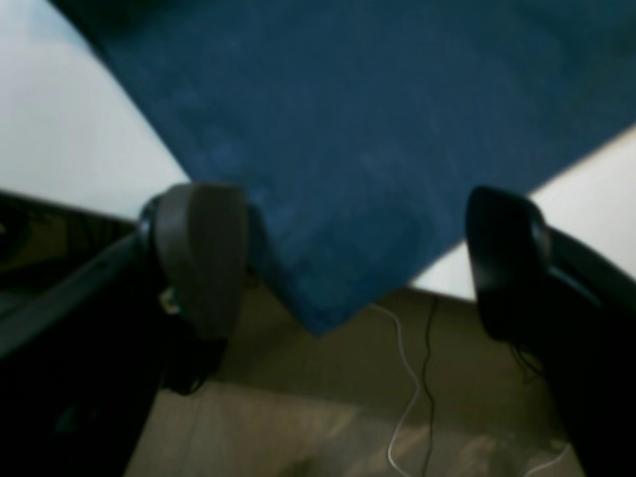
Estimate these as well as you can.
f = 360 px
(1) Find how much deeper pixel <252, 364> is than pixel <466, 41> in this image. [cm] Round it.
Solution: 81 cm.
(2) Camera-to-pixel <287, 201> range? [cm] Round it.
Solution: 12 cm.
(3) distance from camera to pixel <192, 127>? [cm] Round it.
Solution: 11 cm.
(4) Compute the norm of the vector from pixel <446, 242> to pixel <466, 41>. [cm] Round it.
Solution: 7 cm.
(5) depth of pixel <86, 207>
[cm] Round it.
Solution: 12 cm.
